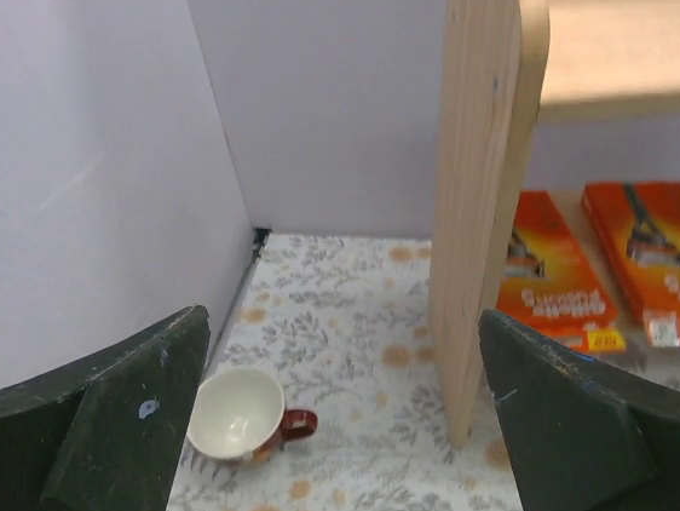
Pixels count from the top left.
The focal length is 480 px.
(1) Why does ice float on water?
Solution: Ice floats because it is less dense than liquid water.
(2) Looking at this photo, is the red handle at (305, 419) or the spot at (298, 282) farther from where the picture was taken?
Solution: I'd go with the spot at (298, 282).
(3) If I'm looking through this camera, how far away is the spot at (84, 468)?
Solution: About 8.1 centimeters from the camera.
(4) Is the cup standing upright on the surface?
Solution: No, the cup is lying on its side.
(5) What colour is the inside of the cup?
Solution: White or cream
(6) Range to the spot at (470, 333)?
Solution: Estimated at 40.5 centimeters.
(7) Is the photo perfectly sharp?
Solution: No, the photo is somewhat soft and blurry.
